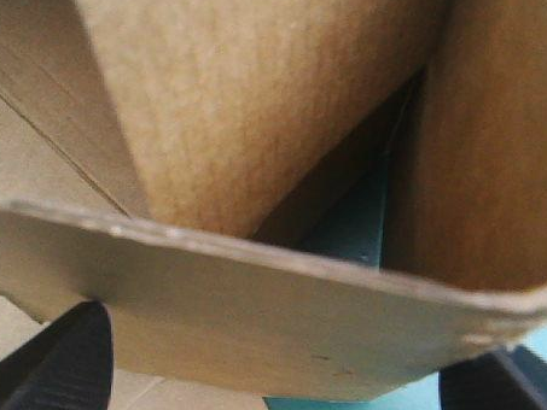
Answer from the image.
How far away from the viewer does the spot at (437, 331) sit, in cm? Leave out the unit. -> 9.2
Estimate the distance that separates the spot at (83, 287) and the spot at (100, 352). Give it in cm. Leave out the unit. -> 1.3
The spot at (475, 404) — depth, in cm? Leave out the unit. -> 10.5
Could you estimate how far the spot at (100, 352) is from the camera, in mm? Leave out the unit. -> 114
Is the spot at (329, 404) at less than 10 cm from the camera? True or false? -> False.
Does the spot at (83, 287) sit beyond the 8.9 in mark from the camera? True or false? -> False.
